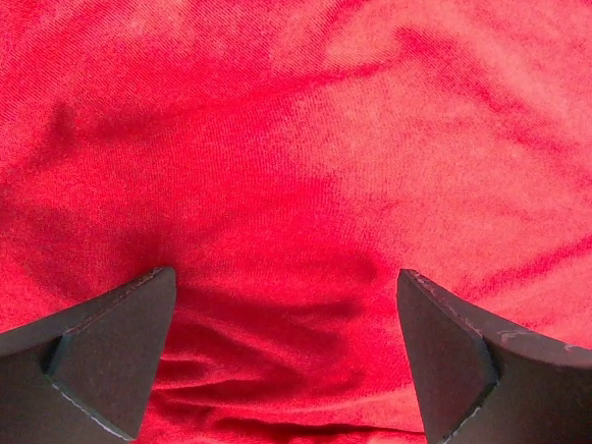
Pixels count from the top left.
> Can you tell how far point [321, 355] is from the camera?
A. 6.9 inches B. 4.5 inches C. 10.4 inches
A
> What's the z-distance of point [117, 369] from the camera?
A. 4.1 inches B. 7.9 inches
A
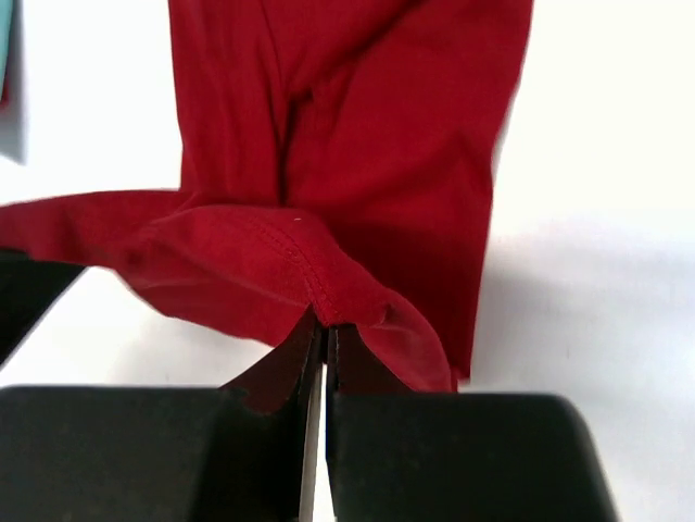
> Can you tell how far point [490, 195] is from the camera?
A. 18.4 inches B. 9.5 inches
B
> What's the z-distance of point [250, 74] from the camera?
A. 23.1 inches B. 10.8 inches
B
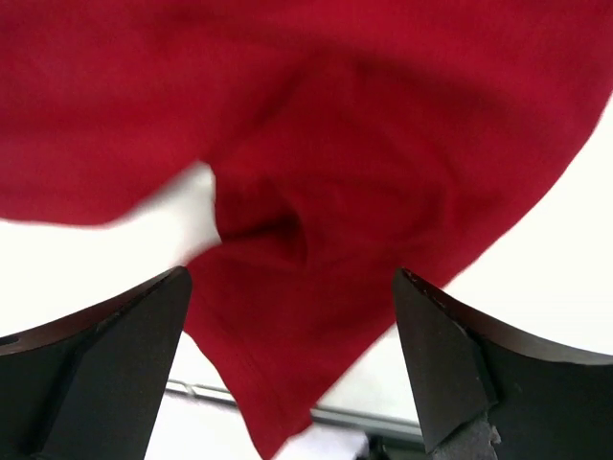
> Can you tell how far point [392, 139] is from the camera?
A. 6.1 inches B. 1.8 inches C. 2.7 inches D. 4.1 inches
A
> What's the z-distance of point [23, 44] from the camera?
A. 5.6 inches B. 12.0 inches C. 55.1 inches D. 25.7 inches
A
